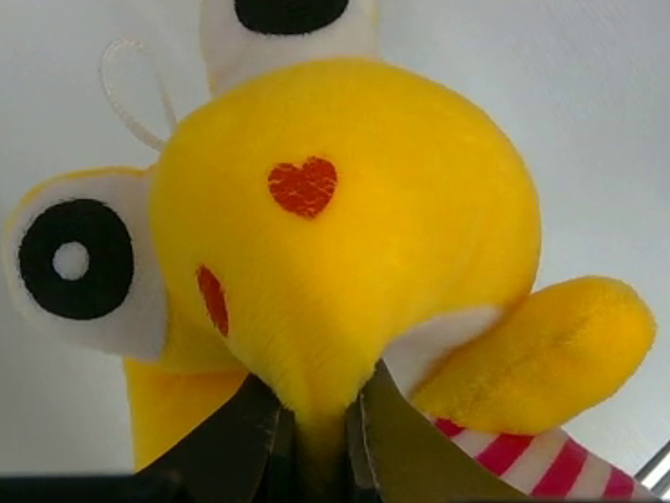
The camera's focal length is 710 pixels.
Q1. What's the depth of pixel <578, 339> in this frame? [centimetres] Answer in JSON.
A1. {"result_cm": 13.1}

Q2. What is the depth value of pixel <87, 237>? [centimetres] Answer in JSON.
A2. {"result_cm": 13.1}

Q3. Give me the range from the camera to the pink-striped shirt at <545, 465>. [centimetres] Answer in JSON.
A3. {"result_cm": 13.9}

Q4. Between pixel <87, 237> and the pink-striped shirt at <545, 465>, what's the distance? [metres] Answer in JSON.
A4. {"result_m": 0.099}

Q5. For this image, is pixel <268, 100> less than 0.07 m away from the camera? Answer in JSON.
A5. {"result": false}

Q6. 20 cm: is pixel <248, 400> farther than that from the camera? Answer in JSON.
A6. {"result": false}

